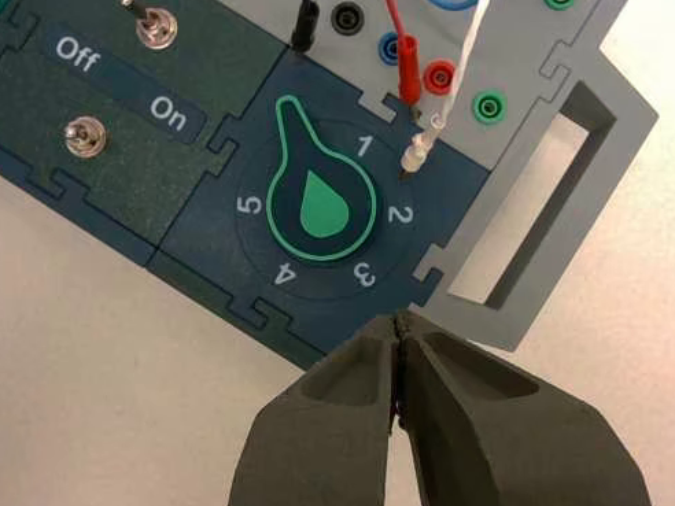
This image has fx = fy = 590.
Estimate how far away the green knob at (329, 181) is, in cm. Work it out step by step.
Physical size ≈ 3.8 cm
Edges: (273, 176), (374, 185)
Size in pixels = sqrt((374 - 273)^2 + (185 - 176)^2) = 101 px
Distance = focal length * physical size / size in pixels = 590 * 3.8 / 101 = 22.2 cm
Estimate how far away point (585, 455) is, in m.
0.07
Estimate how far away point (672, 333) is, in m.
0.32
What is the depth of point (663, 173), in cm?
32.2
